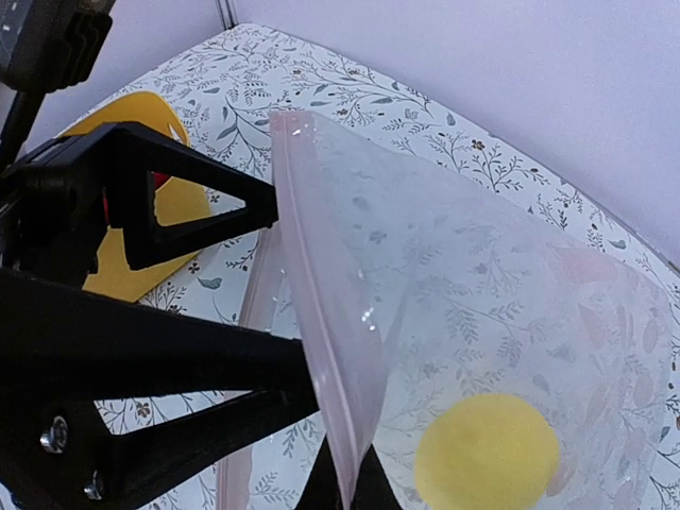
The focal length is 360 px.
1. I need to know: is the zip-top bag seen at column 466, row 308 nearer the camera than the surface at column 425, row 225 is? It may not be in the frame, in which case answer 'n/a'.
yep
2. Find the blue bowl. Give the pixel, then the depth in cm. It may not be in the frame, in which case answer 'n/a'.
n/a
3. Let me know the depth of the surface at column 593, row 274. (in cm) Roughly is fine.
32 cm
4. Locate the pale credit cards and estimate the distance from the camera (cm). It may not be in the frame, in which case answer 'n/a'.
n/a
